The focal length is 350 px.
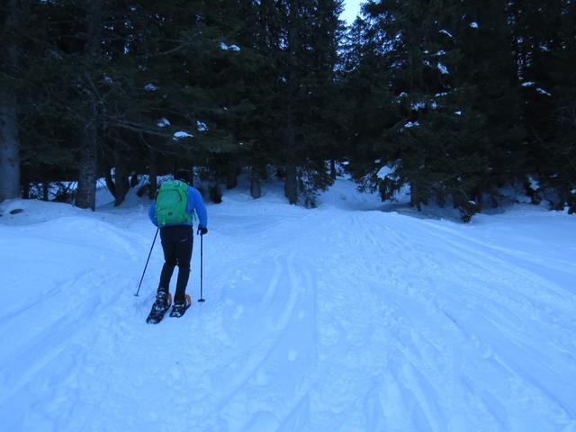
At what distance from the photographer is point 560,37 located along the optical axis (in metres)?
18.4

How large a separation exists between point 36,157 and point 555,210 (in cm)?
2384

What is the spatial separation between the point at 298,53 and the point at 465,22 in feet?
33.5

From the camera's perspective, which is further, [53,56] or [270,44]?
[270,44]

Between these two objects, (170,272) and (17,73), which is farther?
(17,73)

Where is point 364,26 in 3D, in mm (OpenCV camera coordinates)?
(4502, -11085, 20547)

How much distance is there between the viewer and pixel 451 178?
17875 millimetres

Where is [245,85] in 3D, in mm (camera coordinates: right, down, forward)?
(-2448, -7447, 20109)

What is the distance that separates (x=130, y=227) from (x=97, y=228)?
1.90 metres

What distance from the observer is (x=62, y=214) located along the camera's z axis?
33.9 ft

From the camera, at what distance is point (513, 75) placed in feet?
72.7

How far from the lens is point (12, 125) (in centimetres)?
1046

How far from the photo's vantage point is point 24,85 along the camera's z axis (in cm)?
903

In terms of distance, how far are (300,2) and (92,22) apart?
44.8 ft

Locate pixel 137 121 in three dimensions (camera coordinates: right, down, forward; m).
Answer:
(-5.31, -3.34, 12.37)

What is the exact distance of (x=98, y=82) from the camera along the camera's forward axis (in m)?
10.3

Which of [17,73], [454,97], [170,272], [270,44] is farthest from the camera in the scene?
[270,44]

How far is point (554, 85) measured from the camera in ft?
65.0

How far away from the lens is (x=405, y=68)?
63.0 feet

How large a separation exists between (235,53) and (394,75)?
10267 millimetres

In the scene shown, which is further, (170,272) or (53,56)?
(53,56)

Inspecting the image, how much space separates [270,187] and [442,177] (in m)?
11.3

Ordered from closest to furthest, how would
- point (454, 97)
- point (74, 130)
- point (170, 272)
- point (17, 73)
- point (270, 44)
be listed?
point (170, 272) < point (17, 73) < point (74, 130) < point (454, 97) < point (270, 44)
